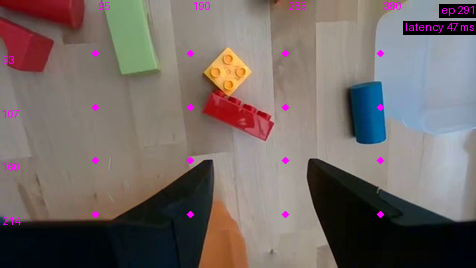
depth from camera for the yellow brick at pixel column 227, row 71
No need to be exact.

Looks like 22 cm.

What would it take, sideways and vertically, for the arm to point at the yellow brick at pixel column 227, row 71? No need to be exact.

Shift 2 cm left and 3 cm up.

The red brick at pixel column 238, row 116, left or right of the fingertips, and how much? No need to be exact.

I'd say 1 cm left.

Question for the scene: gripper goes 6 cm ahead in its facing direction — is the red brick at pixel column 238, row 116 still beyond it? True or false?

True

